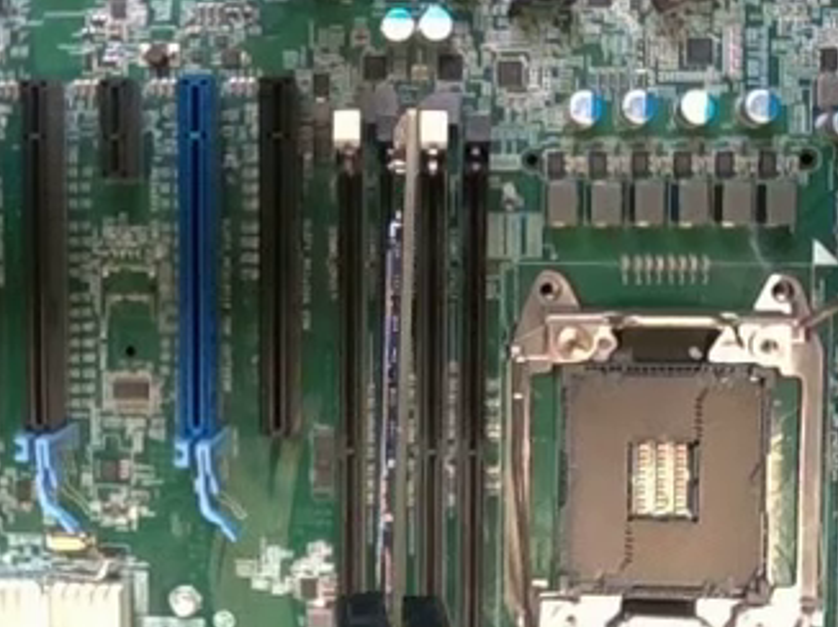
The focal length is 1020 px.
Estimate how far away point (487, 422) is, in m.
0.256
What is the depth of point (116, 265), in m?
0.265
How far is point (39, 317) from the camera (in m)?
0.258
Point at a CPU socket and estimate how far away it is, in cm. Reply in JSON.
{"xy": [682, 582], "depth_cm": 25.2}
